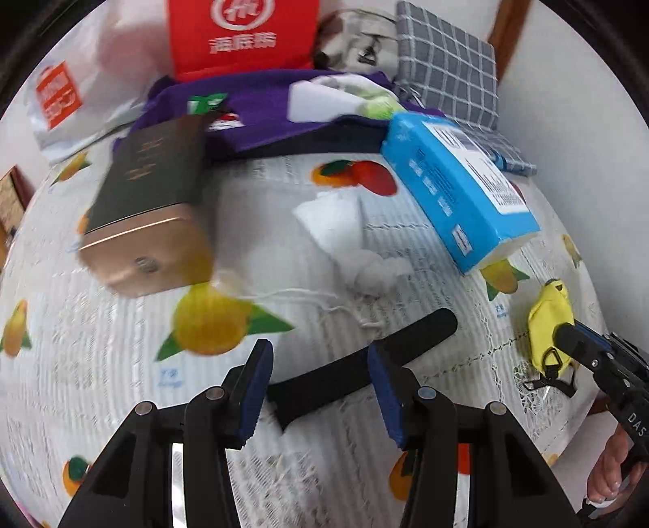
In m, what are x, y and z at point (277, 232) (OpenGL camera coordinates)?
(-0.031, 0.036, -0.177)

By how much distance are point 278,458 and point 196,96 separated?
0.422 metres

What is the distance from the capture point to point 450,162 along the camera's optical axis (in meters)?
0.162

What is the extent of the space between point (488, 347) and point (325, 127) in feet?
0.754

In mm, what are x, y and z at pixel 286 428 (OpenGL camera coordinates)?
(-19, -80, -119)

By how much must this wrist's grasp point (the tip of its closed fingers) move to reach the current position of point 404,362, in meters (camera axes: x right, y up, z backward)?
(0.052, -0.015, -0.012)

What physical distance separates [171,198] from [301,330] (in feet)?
0.342

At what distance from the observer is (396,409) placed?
0.234 ft

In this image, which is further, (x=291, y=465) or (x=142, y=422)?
(x=291, y=465)

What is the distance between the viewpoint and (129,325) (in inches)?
5.11

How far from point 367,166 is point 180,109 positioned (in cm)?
27.1

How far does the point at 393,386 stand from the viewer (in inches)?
3.18

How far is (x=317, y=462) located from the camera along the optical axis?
4.43 inches

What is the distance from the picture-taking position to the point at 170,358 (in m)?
0.126

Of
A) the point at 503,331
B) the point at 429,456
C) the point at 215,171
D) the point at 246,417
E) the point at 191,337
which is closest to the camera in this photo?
the point at 429,456

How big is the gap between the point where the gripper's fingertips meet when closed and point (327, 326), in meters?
0.022

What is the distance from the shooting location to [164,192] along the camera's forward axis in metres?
0.105

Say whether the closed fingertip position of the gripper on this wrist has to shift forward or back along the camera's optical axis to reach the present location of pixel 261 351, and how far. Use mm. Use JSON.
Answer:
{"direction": "back", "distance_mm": 25}

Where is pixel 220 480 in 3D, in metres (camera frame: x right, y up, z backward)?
(-0.024, -0.047, -0.042)

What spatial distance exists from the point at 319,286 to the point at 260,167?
0.130 metres

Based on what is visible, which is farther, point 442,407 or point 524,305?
point 524,305

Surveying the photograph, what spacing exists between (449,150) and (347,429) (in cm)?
22.0

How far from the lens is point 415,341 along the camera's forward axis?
0.490ft

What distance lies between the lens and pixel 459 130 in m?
0.197

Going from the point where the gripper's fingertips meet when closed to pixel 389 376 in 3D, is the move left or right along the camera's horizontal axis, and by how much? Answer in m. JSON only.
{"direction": "right", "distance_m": 0.026}

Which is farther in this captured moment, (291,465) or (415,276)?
(415,276)

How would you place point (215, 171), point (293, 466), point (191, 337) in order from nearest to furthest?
1. point (293, 466)
2. point (191, 337)
3. point (215, 171)
